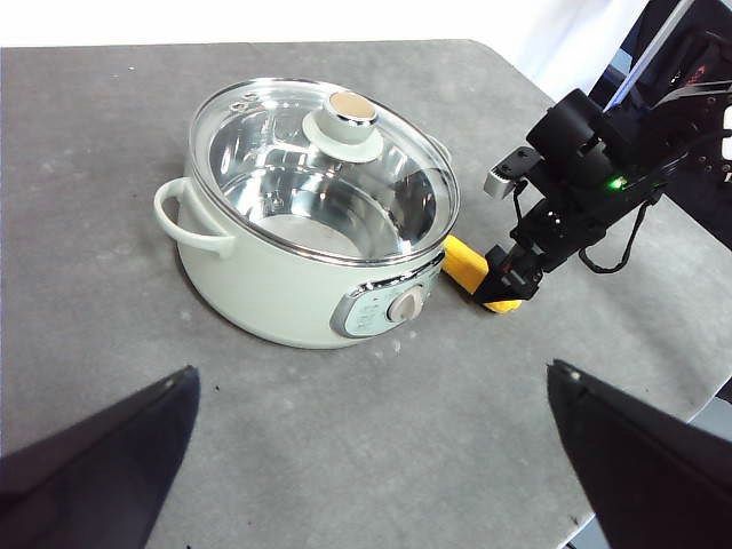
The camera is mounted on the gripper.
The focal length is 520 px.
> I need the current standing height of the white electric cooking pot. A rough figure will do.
Its top is 19 cm up.
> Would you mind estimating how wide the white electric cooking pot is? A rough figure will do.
Looks like 22 cm.
